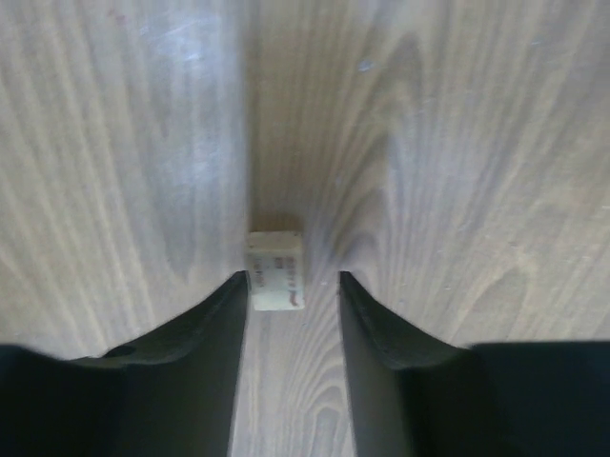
[request] If I'm looking through this camera, how far away is the tan eraser?
[reply] Looks like 14.2 cm.
[request] For a two-finger grasp, how wide is the tan eraser?
[reply] Close to 2.1 cm.
